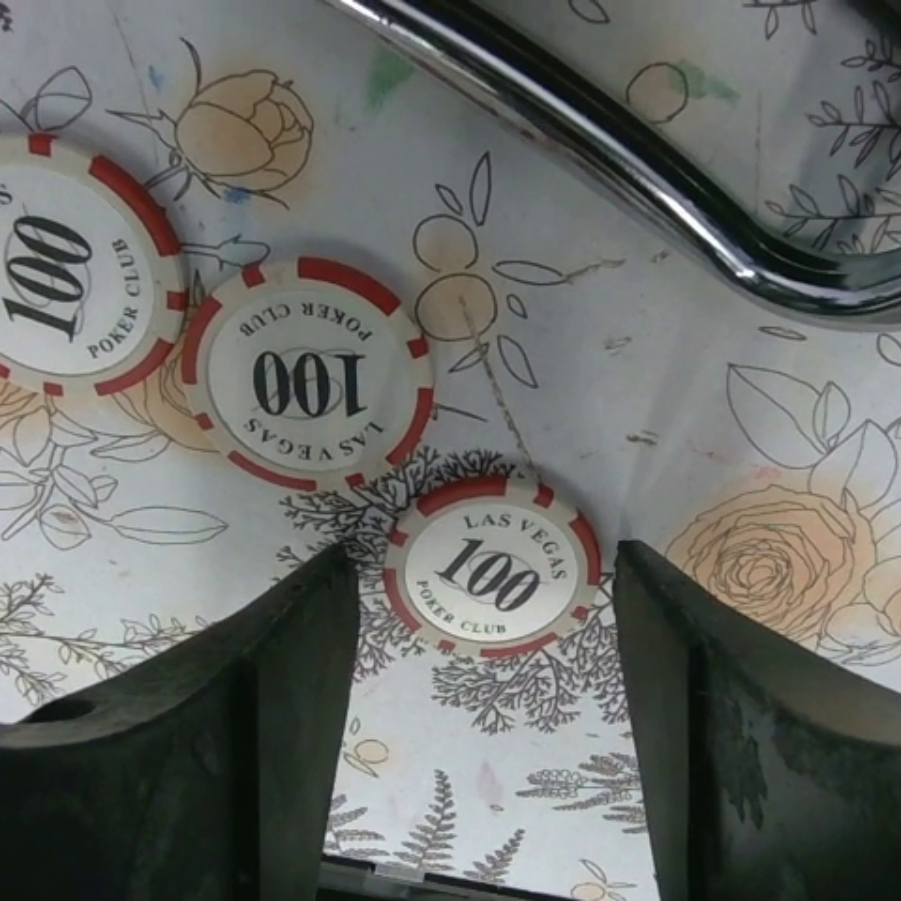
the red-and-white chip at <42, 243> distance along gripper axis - 19 mm
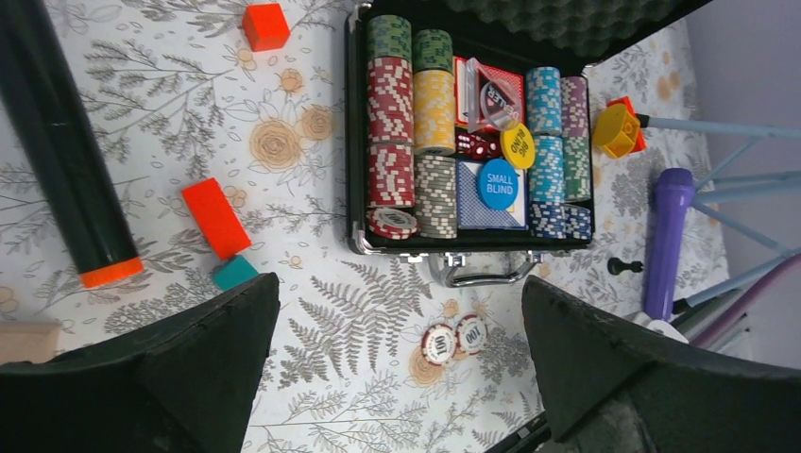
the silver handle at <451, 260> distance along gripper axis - 133 mm
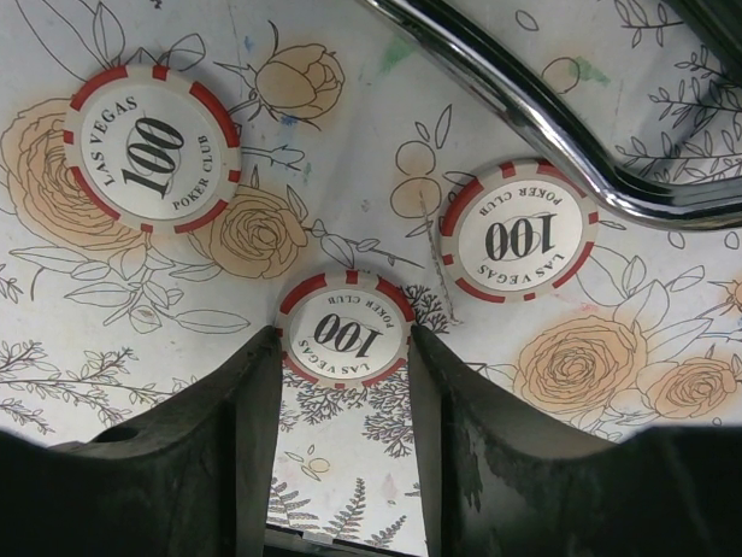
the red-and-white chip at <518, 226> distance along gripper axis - 14 mm
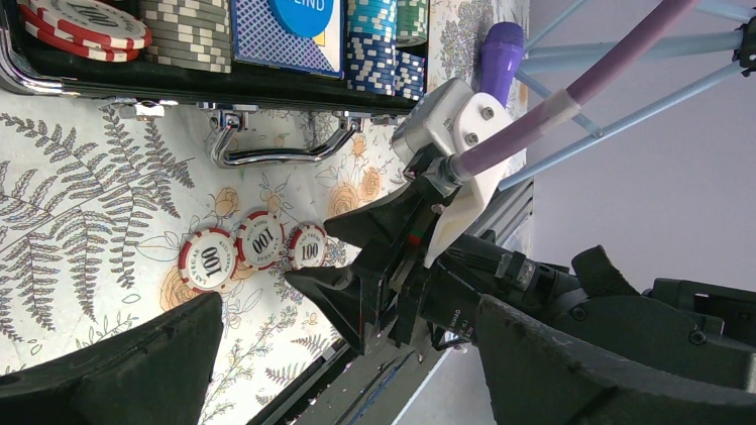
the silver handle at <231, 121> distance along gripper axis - 109 mm
